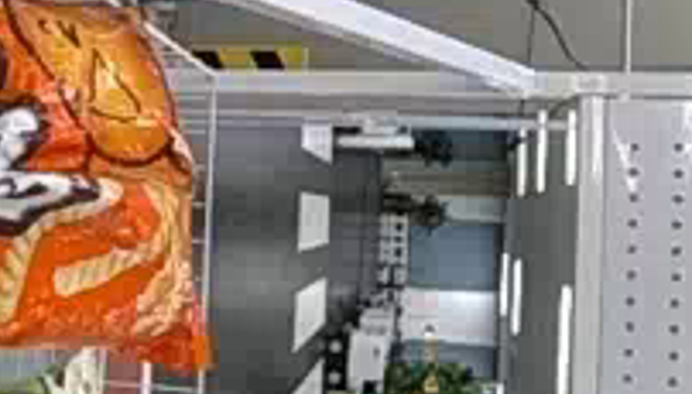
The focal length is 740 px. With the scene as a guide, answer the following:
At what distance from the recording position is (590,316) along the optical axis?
1.620ft

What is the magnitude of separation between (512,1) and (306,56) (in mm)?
568

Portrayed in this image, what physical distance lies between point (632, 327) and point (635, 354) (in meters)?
0.017

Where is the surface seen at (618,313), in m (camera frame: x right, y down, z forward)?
(0.167, 0.073, 0.493)

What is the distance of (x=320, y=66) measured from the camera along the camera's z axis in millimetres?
2137

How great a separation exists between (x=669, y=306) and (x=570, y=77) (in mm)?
156

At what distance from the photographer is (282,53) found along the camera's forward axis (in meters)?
2.111

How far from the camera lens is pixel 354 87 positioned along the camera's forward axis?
1.689 feet

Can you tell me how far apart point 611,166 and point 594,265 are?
0.209 feet

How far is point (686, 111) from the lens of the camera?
1.624 ft

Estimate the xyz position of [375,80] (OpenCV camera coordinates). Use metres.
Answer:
(0.017, -0.079, 0.512)

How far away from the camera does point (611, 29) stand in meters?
2.040

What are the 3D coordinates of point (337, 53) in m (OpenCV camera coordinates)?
(-0.033, -0.411, 2.138)

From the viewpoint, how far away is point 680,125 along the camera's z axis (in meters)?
0.495

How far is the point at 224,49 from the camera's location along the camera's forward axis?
84.98 inches

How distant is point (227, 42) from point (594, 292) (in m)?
1.832

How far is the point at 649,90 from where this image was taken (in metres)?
0.497
